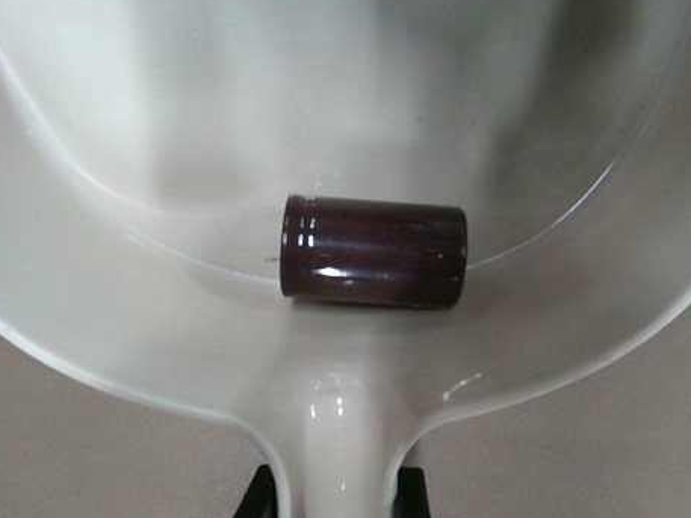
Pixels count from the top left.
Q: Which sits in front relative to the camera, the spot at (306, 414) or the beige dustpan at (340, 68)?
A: the spot at (306, 414)
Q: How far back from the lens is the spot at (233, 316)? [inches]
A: 6.7 in
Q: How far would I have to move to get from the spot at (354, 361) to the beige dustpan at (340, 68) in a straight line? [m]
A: 0.084 m
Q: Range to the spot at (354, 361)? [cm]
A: 15.9 cm
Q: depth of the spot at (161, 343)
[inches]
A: 6.0 in
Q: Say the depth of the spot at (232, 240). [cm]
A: 18.3 cm
